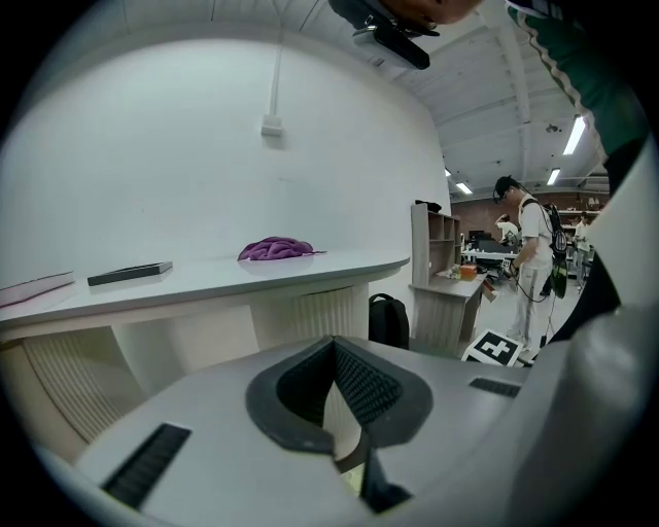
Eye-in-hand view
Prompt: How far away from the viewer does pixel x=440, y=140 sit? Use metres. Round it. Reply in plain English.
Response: Maybe 1.91 metres.

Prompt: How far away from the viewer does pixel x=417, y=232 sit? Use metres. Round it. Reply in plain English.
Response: Maybe 1.03 metres.

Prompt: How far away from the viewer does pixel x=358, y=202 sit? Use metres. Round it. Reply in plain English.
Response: Maybe 0.79 metres.

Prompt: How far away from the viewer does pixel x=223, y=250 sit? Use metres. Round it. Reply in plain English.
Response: Maybe 0.51 metres.

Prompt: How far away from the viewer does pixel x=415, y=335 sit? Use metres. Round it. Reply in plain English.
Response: Maybe 1.15 metres.

